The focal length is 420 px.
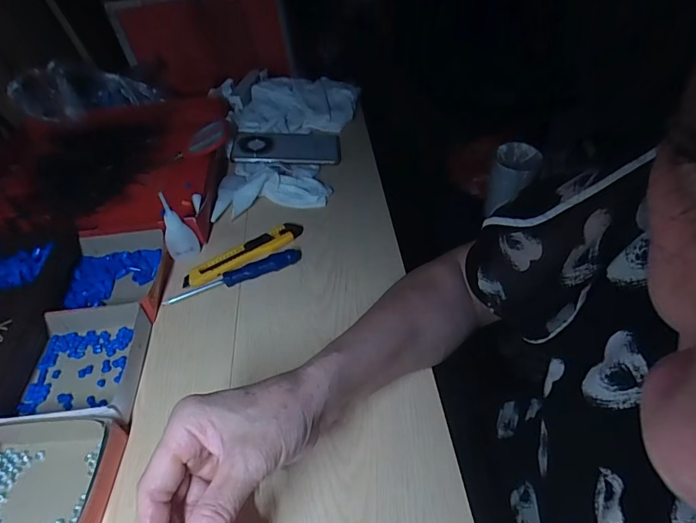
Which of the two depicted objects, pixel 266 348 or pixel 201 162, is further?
pixel 201 162

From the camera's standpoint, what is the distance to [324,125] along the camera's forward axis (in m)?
0.706

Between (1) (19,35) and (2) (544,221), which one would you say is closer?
(2) (544,221)

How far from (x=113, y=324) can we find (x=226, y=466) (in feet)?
0.894

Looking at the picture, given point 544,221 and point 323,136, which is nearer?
point 544,221

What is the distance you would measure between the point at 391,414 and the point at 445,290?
12.3 centimetres

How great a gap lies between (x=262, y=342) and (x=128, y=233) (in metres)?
0.221

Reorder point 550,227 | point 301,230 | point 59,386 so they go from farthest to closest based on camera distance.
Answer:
point 301,230 → point 59,386 → point 550,227

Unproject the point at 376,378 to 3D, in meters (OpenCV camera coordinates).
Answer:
(0.023, 0.095, 0.336)

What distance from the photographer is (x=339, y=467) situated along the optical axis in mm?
344

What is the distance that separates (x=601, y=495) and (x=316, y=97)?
660mm

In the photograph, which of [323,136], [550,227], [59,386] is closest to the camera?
[550,227]

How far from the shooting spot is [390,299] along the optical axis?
37.4cm

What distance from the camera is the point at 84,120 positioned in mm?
706

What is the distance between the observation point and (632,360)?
0.260 metres

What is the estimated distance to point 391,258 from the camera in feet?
1.666

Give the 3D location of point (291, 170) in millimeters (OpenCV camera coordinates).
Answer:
(-83, -134, 619)

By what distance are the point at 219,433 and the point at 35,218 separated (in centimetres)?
50.5

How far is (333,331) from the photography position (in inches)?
17.58

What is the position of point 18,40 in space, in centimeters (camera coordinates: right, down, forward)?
(-52.7, -35.3, 67.5)

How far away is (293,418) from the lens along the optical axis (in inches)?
10.29

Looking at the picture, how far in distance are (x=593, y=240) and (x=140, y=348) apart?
40.6 cm

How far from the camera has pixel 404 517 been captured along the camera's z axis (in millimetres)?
318
